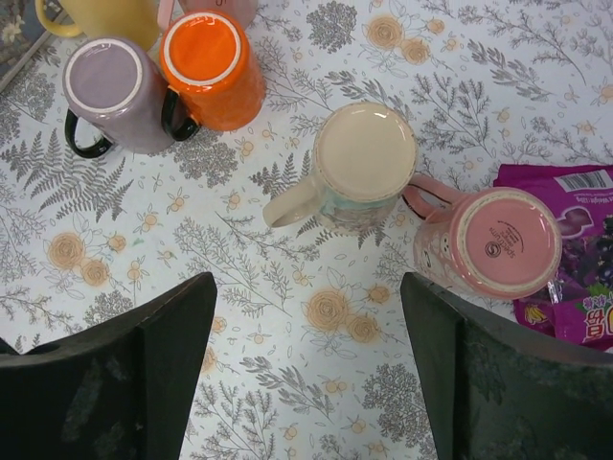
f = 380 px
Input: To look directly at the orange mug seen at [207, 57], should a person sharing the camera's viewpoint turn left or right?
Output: left
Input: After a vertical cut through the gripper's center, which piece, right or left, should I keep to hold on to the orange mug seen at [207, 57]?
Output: left
